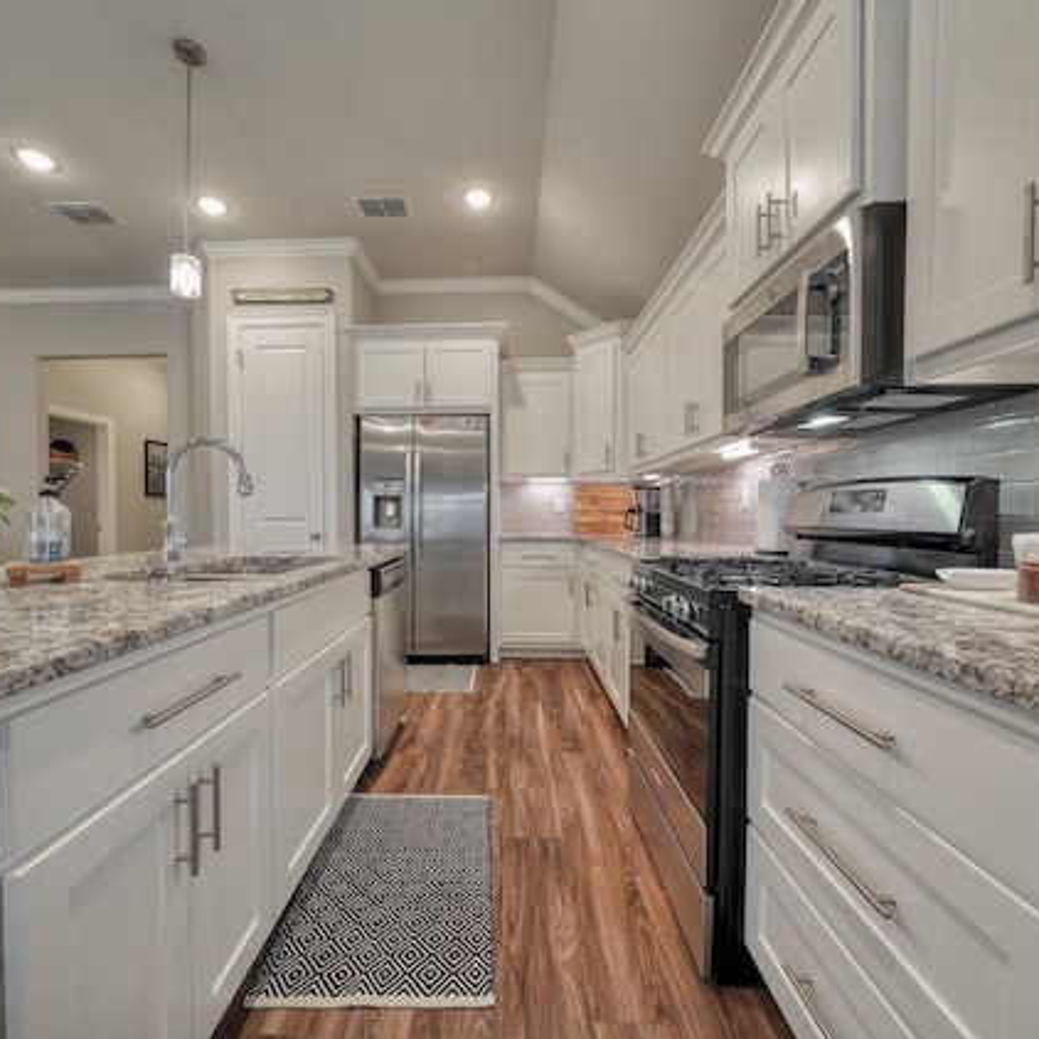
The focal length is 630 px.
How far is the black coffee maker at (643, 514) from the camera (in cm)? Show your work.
Opposite edges: (643, 484), (643, 538)
Real span: about 38.4 cm
Span in pixels = 538 - 484 = 54 px
Distance = focal length * real span / span in pixels = 630 * 38.4 / 54 = 448.0 cm
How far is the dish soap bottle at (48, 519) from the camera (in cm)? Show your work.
Opposite edges: (48, 484), (48, 563)
Real span: about 18.3 cm
Span in pixels = 563 - 484 = 79 px
Distance = focal length * real span / span in pixels = 630 * 18.3 / 79 = 145.9 cm
